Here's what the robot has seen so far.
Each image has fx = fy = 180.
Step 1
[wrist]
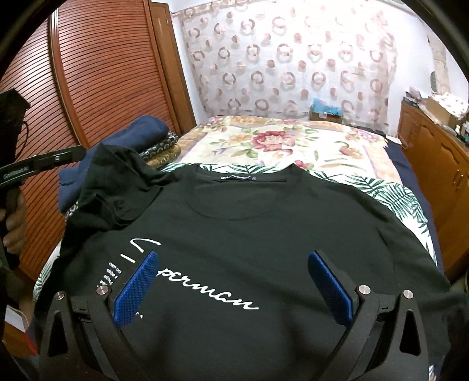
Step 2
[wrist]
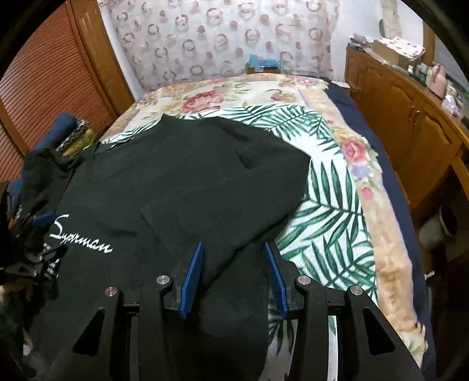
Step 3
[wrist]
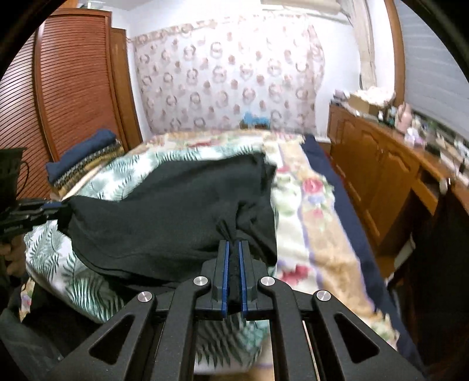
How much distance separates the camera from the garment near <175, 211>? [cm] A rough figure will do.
28
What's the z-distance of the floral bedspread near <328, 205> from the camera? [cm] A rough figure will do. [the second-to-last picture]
17
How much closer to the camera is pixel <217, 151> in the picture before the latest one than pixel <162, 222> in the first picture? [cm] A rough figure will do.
4
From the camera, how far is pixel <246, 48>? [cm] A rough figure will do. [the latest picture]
148
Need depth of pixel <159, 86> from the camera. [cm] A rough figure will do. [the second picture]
166
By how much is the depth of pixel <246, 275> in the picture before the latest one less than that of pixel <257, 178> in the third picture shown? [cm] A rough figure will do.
20
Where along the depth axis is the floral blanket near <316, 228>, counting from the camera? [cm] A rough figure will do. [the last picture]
61
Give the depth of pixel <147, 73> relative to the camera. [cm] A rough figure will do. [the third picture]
171
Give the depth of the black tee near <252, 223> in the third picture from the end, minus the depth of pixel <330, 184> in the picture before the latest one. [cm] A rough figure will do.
5
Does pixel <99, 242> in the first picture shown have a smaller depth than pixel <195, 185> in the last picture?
yes
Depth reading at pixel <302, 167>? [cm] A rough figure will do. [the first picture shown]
74
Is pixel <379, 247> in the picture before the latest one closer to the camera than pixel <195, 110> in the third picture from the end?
yes
